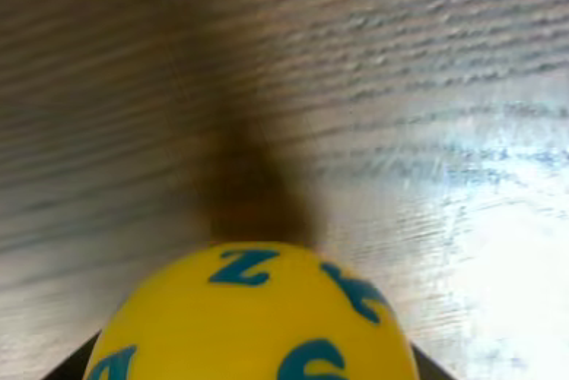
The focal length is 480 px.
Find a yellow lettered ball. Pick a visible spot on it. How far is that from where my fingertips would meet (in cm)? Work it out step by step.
Where the fingertips would meet: at (251, 349), depth ≈ 9.5 cm
Yellow lettered ball: at (251, 350), depth ≈ 5.9 cm
Forward = object depth - fingertip depth = 5.9 - 9.5 = -3.6 cm
Right of the fingertips ≈ 0.0 cm
Down from the fingertips ≈ -1.3 cm
Straight-line distance = √(forward² + right² + down²) = √((-3.6)² + 0.0² + (-1.3)²) = 3.8 cm
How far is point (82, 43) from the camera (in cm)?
8.9
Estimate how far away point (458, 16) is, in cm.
8.5
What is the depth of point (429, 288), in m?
0.114
